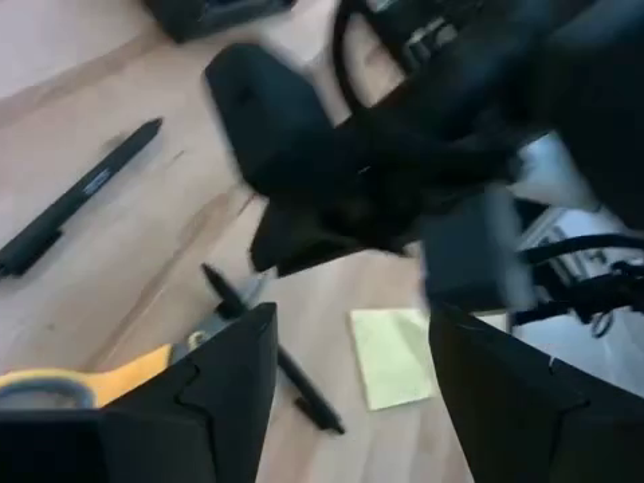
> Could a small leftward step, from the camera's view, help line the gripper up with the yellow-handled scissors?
yes
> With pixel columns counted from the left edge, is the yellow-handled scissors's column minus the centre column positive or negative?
negative
